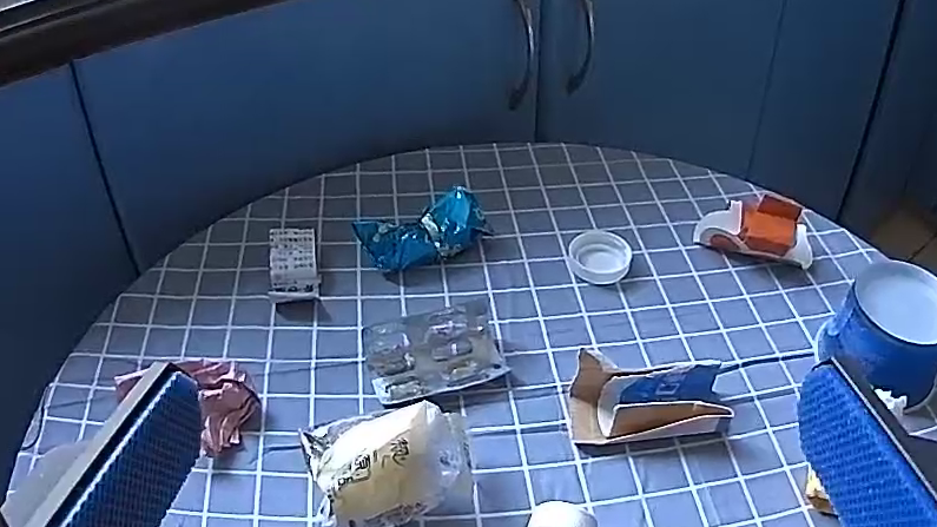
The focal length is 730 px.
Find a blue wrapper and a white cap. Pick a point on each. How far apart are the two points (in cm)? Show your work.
Blue wrapper: pixel (424, 229), depth ≈ 44.3 cm
White cap: pixel (599, 255), depth ≈ 46.2 cm
Difference across the image ≈ 11.1 cm
Depth difference = 46.2 - 44.3 = 1.9 cm
Total distance = √(difference across the image² + depth difference²) = √(11.1² + 1.9²) = 11.3 cm
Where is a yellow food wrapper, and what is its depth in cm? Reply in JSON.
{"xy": [389, 465], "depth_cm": 29.3}
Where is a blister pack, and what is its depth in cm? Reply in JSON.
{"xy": [436, 353], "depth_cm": 38.3}
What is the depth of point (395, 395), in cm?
36.1
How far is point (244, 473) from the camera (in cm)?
32.4
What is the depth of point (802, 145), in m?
1.000
